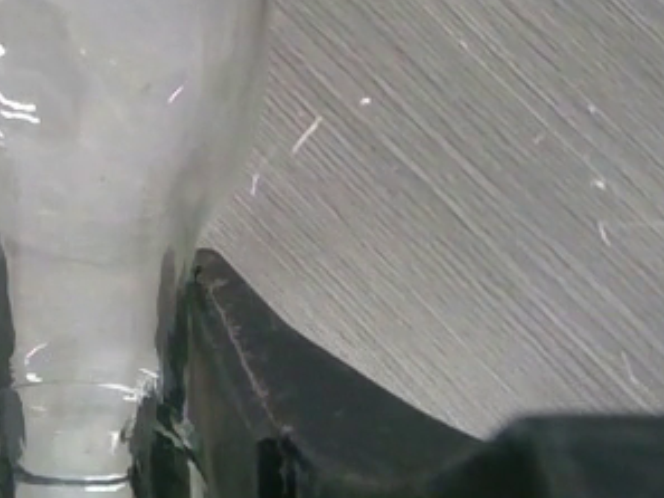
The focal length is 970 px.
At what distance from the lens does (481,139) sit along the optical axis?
37.3 centimetres

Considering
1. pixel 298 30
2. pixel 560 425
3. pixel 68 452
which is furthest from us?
pixel 298 30

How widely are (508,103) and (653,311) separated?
0.088 metres

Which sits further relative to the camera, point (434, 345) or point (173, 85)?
point (434, 345)

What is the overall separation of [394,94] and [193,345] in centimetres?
25.6

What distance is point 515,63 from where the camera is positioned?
374 mm

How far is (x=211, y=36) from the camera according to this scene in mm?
138

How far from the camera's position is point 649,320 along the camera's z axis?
381mm

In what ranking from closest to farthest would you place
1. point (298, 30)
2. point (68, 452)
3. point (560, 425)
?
point (560, 425) → point (68, 452) → point (298, 30)

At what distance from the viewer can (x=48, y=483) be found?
4.45 inches

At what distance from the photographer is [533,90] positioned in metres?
0.375

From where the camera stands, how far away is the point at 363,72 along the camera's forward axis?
0.368 m

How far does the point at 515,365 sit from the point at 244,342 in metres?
0.282

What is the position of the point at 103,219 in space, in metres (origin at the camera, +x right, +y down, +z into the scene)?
(-0.030, -0.004, 0.126)

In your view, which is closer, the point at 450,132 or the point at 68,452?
the point at 68,452

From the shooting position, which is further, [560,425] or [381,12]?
[381,12]

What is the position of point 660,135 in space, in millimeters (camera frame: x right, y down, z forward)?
(114, -42, 380)

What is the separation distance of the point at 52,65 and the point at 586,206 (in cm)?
28.0

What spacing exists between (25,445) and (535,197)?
286 mm

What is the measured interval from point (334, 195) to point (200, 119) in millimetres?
231

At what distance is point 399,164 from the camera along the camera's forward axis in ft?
1.213

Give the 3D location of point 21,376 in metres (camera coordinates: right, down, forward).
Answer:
(-0.038, 0.016, 0.117)

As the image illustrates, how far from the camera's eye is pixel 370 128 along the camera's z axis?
368 millimetres
